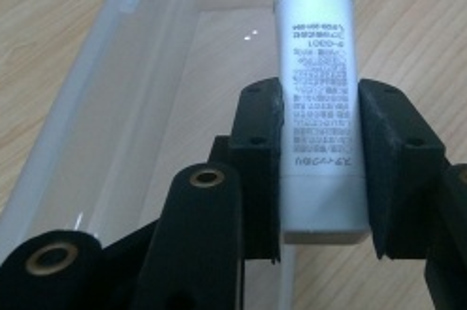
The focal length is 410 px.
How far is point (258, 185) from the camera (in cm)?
7.8
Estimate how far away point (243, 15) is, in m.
0.23
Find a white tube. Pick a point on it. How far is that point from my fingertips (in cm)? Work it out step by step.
Where the fingertips would meet: pixel (315, 128), depth ≈ 11.4 cm
White tube: pixel (315, 53), depth ≈ 10.6 cm
Forward = object depth - fingertip depth = 10.6 - 11.4 = -0.8 cm
Right of the fingertips ≈ -0.1 cm
Down from the fingertips ≈ -2.0 cm
Straight-line distance = √(forward² + right² + down²) = √((-0.8)² + (-0.1)² + (-2.0)²) = 2.2 cm
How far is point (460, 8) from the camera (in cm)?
21.1
